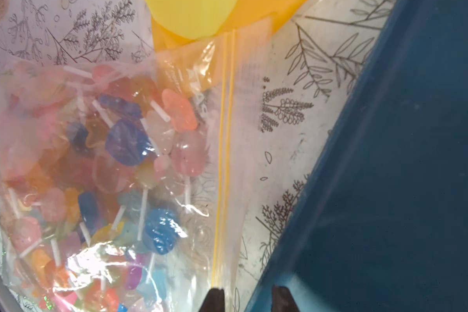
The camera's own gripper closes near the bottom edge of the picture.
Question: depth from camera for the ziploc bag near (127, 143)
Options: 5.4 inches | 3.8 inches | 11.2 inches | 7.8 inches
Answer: 5.4 inches

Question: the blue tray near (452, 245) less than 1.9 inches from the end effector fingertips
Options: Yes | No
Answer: No

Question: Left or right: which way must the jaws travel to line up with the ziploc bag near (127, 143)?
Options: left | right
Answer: left

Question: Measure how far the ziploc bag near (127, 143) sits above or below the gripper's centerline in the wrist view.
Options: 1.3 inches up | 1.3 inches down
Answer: 1.3 inches up

